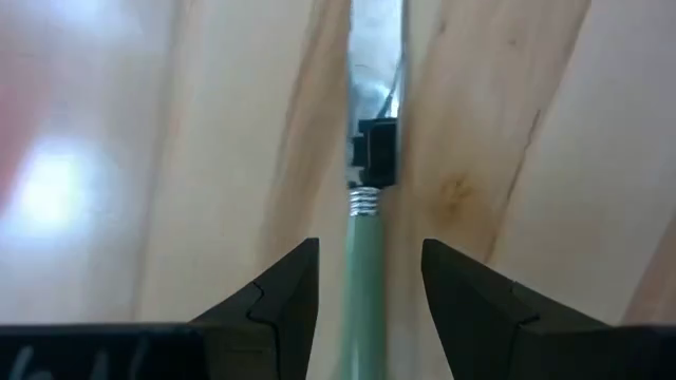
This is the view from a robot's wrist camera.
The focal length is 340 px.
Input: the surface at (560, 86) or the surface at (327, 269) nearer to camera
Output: the surface at (560, 86)
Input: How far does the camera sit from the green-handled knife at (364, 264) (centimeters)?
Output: approx. 12.5 centimeters
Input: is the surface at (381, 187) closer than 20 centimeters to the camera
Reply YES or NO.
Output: YES
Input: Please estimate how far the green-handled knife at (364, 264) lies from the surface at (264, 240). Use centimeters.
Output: approx. 4.3 centimeters
